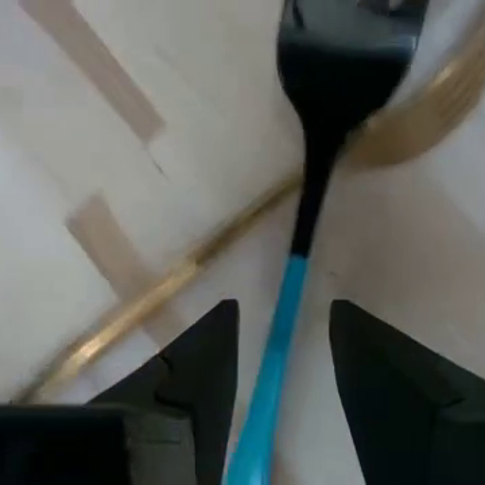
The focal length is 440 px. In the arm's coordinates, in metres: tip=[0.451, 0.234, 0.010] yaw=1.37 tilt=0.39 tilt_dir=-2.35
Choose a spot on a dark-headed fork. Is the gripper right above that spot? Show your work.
Dark-headed fork: at (282, 338)
Spot straight below the gripper: (289, 319)
Error right in the picture ≈ -0.001 m
Error up in the picture ≈ -0.004 m
Picture right, in the arm's axes = (cos(yaw), sin(yaw)) = (cos(1.37), sin(1.37)) = (0.199, 0.980)
Picture up, in the arm's axes = (-sin(yaw), cos(yaw)) = (-0.980, 0.199)
Move = error right × picture right + error up × picture up = -0.001 × (0.199, 0.980) + (-0.004) × (-0.980, 0.199) = (0.004, -0.002) m
Goal = tip + move = (0.451, 0.234) + (0.004, -0.002) = (0.455, 0.232) m
Distance to move = √(0.004² + (-0.002)²) = 0.004 m
Lined up (within 0.02 m)? 0.004 < 0.02, so yes
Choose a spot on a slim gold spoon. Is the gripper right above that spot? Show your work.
Slim gold spoon: at (146, 303)
Spot straight below the gripper: (289, 319)
Error right in the picture ≈ -0.041 m
Error up in the picture ≈ 0.000 m
Picture right, in the arm's axes = (cos(yaw), sin(yaw)) = (cos(1.37), sin(1.37)) = (0.199, 0.980)
Picture up, in the arm's axes = (-sin(yaw), cos(yaw)) = (-0.980, 0.199)
Move = error right × picture right + error up × picture up = -0.041 × (0.199, 0.980) + 0.000 × (-0.980, 0.199) = (-0.008, -0.040) m
Goal = tip + move = (0.451, 0.234) + (-0.008, -0.040) = (0.443, 0.194) m
Distance to move = √((-0.008)² + (-0.040)²) = 0.041 m
Lined up (within 0.02 m)? 0.041 ≥ 0.02, so no
